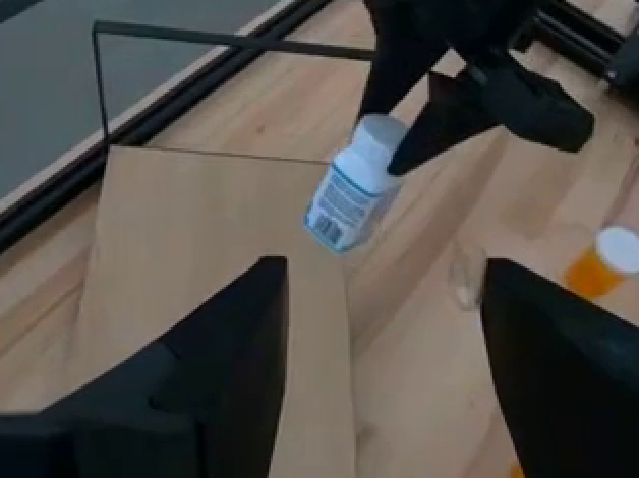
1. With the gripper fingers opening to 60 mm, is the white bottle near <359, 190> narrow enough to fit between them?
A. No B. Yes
B.
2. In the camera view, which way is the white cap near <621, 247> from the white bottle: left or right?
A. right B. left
A.
